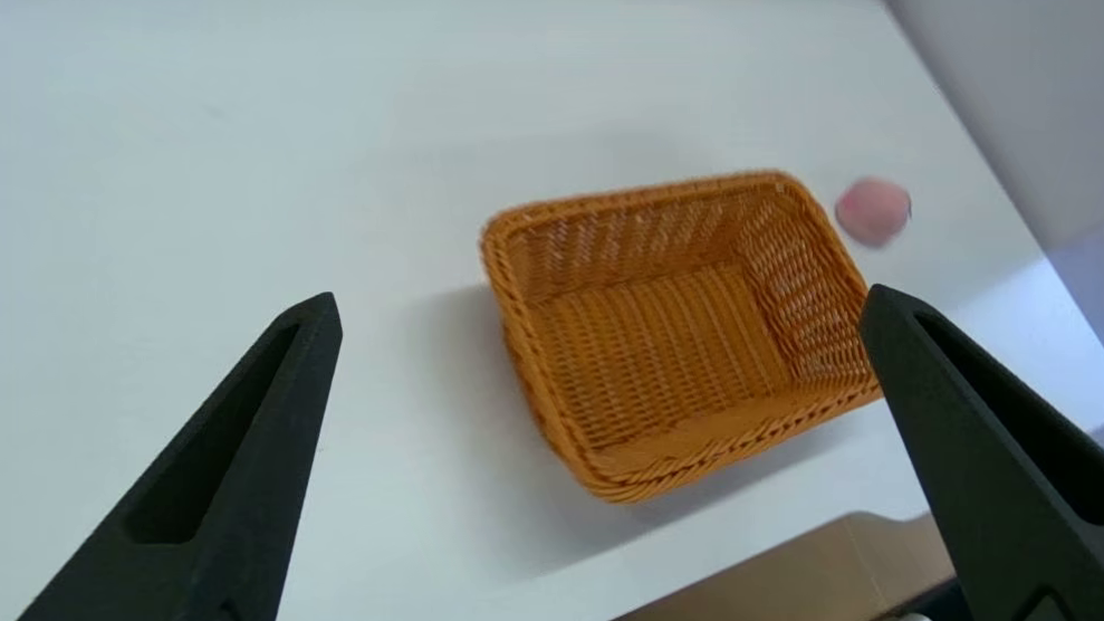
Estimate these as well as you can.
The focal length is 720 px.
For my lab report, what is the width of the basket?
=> 19.7cm
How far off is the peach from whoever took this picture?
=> 70.4cm
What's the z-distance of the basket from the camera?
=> 57.8cm
